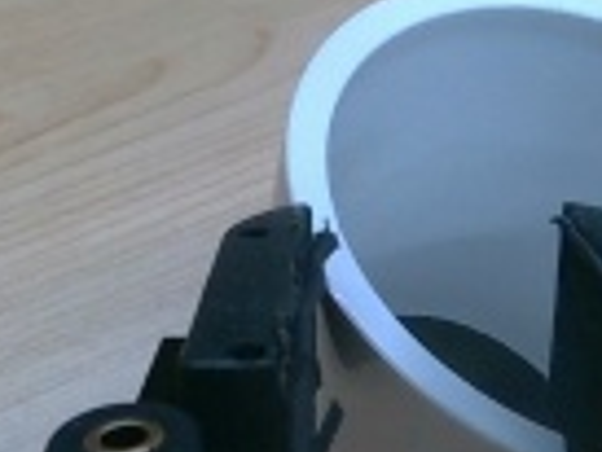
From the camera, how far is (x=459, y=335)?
0.246 m

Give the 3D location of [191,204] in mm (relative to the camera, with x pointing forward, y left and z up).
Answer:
(298, 34, 7)

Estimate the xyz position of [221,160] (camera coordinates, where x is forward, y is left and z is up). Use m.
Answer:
(0.316, 0.026, 0.022)

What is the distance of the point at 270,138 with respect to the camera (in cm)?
33.6

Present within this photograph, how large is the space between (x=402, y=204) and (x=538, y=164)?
3.2cm

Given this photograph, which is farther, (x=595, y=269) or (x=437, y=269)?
(x=437, y=269)

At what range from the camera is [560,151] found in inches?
8.32

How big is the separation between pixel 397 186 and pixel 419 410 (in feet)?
0.333

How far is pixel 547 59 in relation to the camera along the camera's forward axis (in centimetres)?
19.9

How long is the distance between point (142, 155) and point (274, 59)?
0.088 m

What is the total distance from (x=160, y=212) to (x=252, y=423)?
21.9 centimetres

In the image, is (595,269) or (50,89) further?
(50,89)

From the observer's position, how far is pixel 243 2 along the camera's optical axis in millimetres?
388

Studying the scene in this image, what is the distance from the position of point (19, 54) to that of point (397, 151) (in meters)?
0.168

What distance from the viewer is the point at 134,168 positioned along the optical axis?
0.990 feet

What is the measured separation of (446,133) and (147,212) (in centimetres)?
11.5

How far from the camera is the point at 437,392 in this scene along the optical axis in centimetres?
11.5

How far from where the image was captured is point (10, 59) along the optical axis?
320mm

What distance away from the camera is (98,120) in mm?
311

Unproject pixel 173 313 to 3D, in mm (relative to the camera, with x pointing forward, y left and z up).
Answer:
(272, 36, -25)
